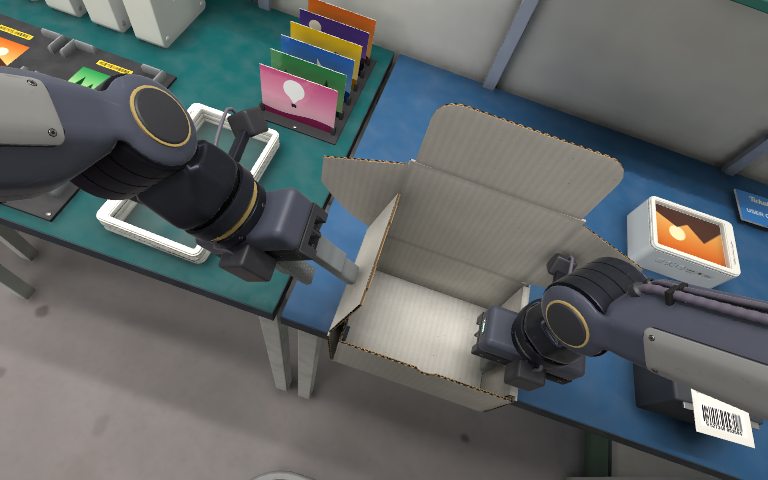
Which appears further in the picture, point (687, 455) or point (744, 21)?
point (744, 21)

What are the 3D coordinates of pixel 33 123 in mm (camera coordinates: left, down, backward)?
(171, -57, -207)

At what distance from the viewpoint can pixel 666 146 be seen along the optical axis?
874 mm

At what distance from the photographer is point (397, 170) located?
435mm

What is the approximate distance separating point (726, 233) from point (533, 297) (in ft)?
1.164

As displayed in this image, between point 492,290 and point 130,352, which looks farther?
point 130,352

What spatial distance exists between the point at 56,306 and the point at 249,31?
1041 mm

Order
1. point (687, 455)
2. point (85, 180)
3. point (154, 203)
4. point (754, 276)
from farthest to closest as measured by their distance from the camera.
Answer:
point (754, 276)
point (687, 455)
point (154, 203)
point (85, 180)

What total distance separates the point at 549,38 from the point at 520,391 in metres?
0.611

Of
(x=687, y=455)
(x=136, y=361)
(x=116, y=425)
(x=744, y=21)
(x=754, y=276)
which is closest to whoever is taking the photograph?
(x=687, y=455)

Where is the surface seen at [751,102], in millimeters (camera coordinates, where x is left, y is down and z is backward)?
(-655, -245, -754)

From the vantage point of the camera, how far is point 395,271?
60.4 cm

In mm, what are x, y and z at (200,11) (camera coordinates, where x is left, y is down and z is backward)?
(356, -443, -820)

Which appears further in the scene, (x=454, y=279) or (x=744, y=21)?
(x=744, y=21)

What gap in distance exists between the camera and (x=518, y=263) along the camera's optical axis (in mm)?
506

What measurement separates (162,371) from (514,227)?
3.856ft

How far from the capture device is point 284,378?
3.611 feet

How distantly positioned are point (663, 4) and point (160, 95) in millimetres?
761

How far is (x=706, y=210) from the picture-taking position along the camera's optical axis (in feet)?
2.640

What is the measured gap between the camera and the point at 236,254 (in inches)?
13.90

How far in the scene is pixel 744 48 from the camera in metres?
0.687

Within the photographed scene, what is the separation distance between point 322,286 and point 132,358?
95.5 centimetres

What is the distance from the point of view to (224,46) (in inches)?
31.15
